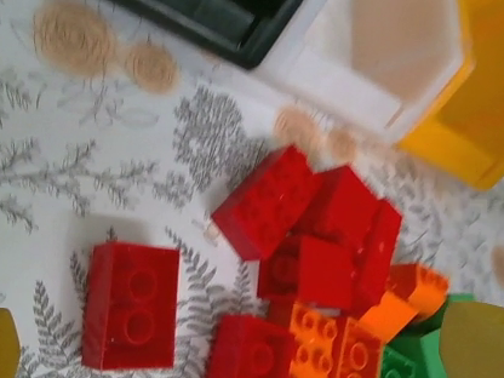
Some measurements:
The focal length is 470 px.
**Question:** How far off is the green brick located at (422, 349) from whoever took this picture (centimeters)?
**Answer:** The z-distance from the camera to the green brick located at (422, 349) is 27.2 cm.

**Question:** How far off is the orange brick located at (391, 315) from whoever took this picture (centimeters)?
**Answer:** The z-distance from the camera to the orange brick located at (391, 315) is 27.4 cm.

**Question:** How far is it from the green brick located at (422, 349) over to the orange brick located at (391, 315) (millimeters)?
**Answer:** The segment joining the green brick located at (422, 349) and the orange brick located at (391, 315) has a length of 26 mm.

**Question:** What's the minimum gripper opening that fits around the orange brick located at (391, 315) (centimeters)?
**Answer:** The width of the orange brick located at (391, 315) is 2.6 cm.

